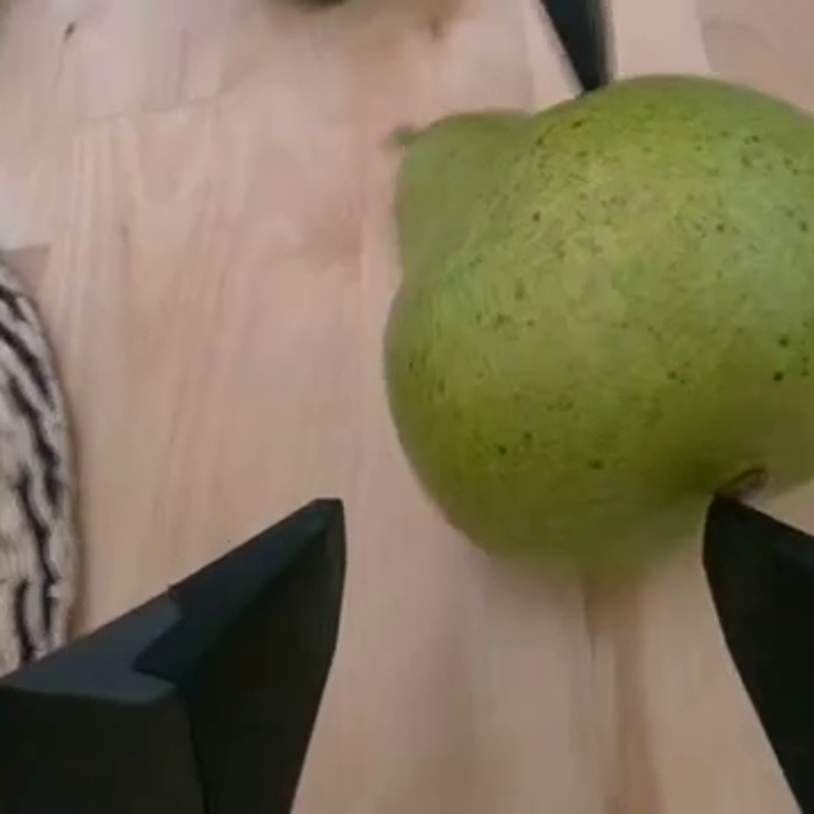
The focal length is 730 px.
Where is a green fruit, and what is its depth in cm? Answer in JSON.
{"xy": [645, 319], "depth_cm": 9.4}
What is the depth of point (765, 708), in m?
0.089
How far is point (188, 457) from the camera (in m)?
0.170
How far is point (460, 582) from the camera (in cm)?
14.7
